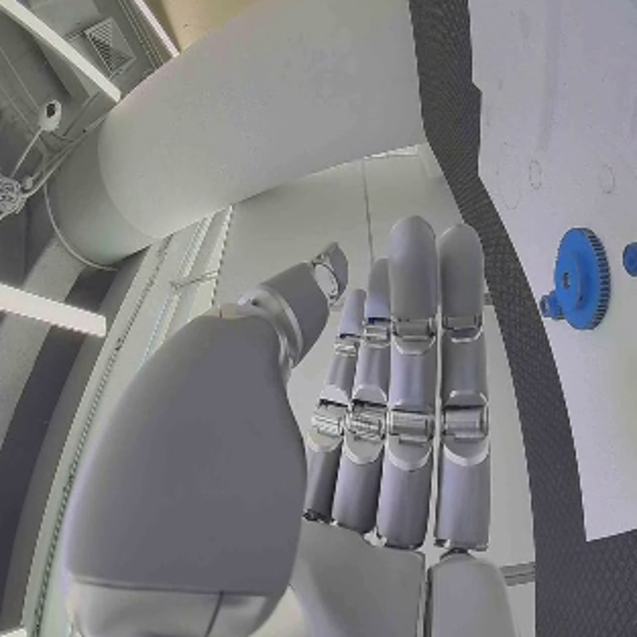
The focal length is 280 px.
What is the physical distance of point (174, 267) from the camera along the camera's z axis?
159.3 cm

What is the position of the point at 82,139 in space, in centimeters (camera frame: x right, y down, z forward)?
(-128.7, -87.7, 111.1)

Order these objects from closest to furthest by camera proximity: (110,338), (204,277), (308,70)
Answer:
(308,70)
(110,338)
(204,277)

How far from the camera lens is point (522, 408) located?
30.7cm

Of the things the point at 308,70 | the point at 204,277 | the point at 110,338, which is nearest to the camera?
the point at 308,70

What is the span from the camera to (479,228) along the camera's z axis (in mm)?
407

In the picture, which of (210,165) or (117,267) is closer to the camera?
(210,165)

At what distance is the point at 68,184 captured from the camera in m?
1.09

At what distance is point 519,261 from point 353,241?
1024 millimetres

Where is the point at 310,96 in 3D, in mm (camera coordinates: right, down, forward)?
(-12, -639, 900)

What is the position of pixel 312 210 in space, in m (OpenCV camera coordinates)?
(-0.026, -0.468, 1.480)

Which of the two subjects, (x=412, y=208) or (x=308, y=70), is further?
(x=412, y=208)

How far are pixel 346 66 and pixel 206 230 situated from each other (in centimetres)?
133.1

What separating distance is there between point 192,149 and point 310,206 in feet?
2.22

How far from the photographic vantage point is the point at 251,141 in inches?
39.93

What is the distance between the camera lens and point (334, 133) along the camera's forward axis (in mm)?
996

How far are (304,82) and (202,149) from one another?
46.9 centimetres

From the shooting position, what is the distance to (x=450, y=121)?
437 mm

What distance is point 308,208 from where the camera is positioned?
149.8 centimetres

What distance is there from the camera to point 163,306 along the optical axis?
149.2 cm

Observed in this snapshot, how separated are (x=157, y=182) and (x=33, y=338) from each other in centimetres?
98.5

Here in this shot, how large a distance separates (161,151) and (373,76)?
0.88 metres
